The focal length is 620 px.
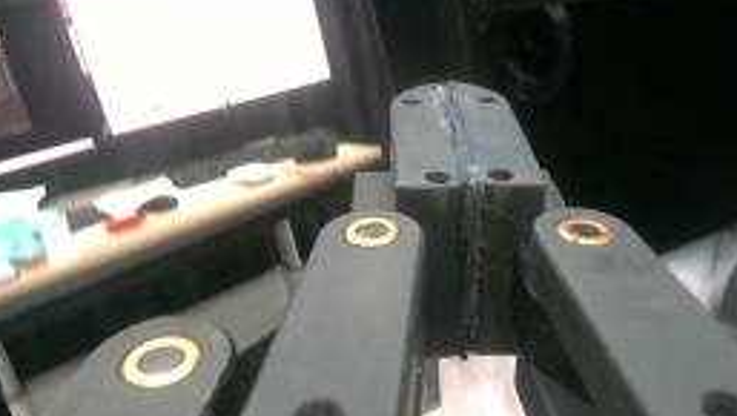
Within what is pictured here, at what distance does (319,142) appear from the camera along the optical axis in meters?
1.587

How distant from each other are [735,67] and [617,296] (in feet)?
3.997

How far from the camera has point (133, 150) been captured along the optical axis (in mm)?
1710

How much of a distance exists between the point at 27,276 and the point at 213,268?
0.828m

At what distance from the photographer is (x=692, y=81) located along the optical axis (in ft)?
3.753

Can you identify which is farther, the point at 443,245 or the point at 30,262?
the point at 30,262

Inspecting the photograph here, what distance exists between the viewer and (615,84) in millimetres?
1284

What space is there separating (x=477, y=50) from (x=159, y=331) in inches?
57.94

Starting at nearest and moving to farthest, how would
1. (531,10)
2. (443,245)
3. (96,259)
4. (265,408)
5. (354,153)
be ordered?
(265,408) → (443,245) → (96,259) → (531,10) → (354,153)

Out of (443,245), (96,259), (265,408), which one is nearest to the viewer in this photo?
(265,408)

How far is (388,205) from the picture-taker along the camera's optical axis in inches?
3.68

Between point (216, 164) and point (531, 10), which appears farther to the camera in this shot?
point (216, 164)

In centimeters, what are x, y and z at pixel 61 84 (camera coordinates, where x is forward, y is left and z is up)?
(146.7, 70.3, 28.6)

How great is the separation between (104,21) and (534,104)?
103.4 centimetres

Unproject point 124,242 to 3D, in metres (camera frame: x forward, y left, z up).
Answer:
(1.190, 0.449, -0.062)

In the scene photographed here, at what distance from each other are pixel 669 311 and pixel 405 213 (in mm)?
38

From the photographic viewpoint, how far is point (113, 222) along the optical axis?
127.0 centimetres

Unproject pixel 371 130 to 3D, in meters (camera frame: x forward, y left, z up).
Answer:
(1.913, -0.012, 0.239)

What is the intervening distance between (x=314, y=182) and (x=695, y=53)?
802mm

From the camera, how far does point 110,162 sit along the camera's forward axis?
1724mm

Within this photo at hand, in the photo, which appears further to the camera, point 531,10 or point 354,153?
point 354,153

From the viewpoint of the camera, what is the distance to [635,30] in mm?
1204

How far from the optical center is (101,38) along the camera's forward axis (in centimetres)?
147.8
